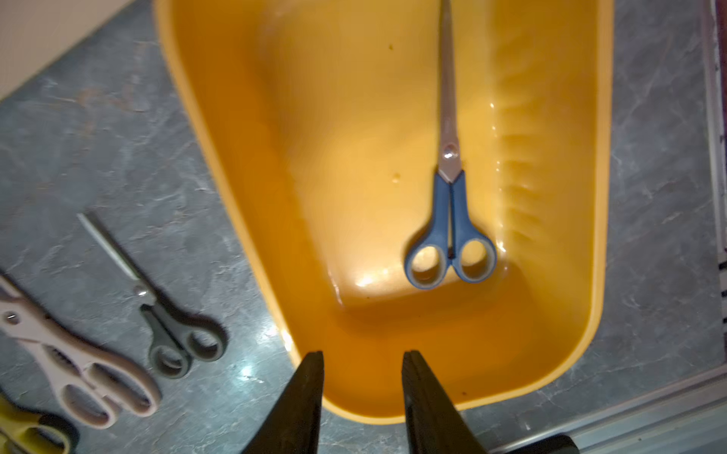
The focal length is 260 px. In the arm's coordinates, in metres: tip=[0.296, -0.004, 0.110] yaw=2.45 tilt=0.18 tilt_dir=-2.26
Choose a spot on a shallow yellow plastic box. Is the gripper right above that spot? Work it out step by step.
Shallow yellow plastic box: at (306, 81)
Spot straight below the gripper: (360, 257)
Gap right in the image ≈ -0.035 m
Gap up in the image ≈ 0.110 m
Image right, in the arm's axes = (cos(yaw), sin(yaw)) = (cos(2.45), sin(2.45)) = (-0.770, 0.638)
Image up, in the arm's axes = (-sin(yaw), cos(yaw)) = (-0.638, -0.770)
Move = gap right × image right + gap up × image up = -0.035 × (-0.770, 0.638) + 0.110 × (-0.638, -0.770) = (-0.043, -0.107) m
Target = tip + move = (0.296, -0.004) + (-0.043, -0.107) = (0.253, -0.111) m
Distance to move = √((-0.043)² + (-0.107)²) = 0.115 m
Lined up (within 0.02 m)? 0.115 ≥ 0.02, so no
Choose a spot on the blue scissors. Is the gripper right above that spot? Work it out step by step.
Blue scissors: at (450, 188)
Spot straight below the gripper: (360, 257)
Gap right in the image ≈ 0.061 m
Gap up in the image ≈ 0.048 m
Image right, in the arm's axes = (cos(yaw), sin(yaw)) = (cos(2.45), sin(2.45)) = (-0.770, 0.638)
Image up, in the arm's axes = (-sin(yaw), cos(yaw)) = (-0.638, -0.770)
Move = gap right × image right + gap up × image up = 0.061 × (-0.770, 0.638) + 0.048 × (-0.638, -0.770) = (-0.078, 0.002) m
Target = tip + move = (0.296, -0.004) + (-0.078, 0.002) = (0.218, -0.002) m
Distance to move = √((-0.078)² + 0.002²) = 0.078 m
Lined up (within 0.02 m)? 0.078 ≥ 0.02, so no
